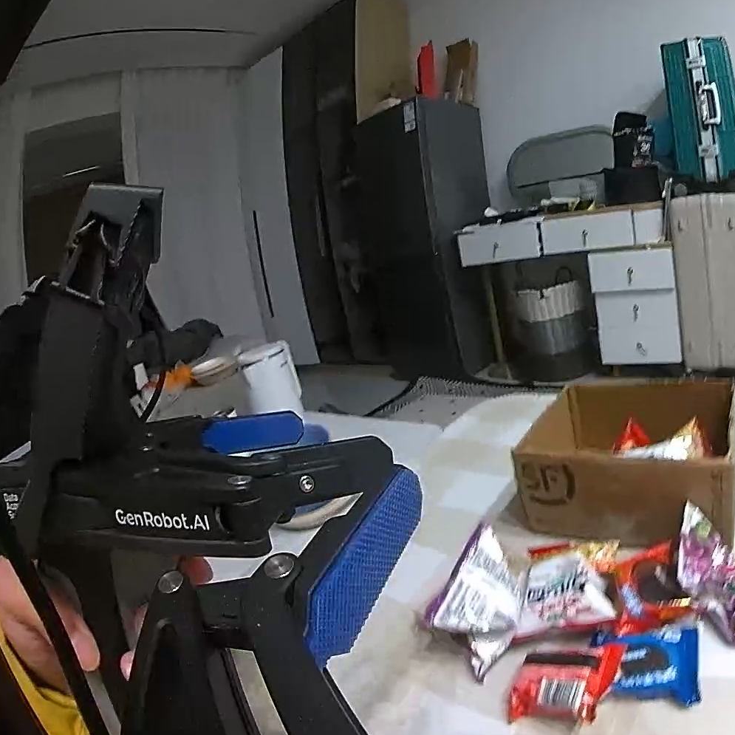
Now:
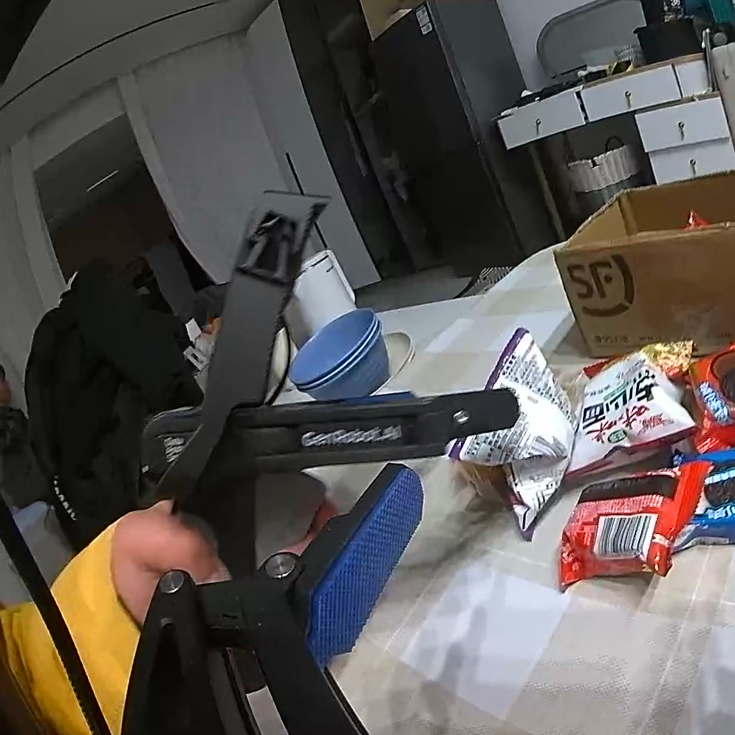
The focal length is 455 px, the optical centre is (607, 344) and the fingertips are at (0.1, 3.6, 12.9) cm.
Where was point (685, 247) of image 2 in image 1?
[620, 468]
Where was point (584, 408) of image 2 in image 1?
[529, 589]
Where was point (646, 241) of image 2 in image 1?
[589, 457]
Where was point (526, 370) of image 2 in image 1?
[486, 559]
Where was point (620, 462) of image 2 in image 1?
[555, 633]
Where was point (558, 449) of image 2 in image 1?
[509, 623]
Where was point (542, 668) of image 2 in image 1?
out of view
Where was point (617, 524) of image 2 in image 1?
[556, 685]
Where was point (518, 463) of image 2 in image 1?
[479, 632]
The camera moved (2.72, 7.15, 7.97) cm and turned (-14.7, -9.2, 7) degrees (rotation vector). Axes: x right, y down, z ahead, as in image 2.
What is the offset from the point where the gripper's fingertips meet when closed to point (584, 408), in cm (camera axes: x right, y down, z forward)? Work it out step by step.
In image 1: (529, 589)
Lens distortion: too large to triangulate
Depth by eye: about 30.1 cm
Right of the camera = (x - centre x) * depth / focal length = (584 - 607) * 30.1 / 455 = -1.5 cm
Down from the camera = (y - centre y) * depth / focal length = (408 - 344) * 30.1 / 455 = 4.2 cm
Offset = (right, down, depth) - fingertips = (-1.5, 4.2, 30.1) - (0.1, 3.6, 12.9) = (-1.6, 0.6, 17.2) cm
Between the fingers? no
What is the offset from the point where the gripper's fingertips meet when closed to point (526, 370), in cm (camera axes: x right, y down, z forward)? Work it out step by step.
In image 1: (486, 559)
Lens distortion: too large to triangulate
Depth by eye: about 27.8 cm
Right of the camera = (x - centre x) * depth / focal length = (526 - 607) * 27.8 / 455 = -4.9 cm
Down from the camera = (y - centre y) * depth / focal length = (370 - 344) * 27.8 / 455 = 1.6 cm
Offset = (right, down, depth) - fingertips = (-4.9, 1.6, 27.8) - (0.1, 3.6, 12.9) = (-5.0, -2.0, 14.9) cm
Between the fingers? no
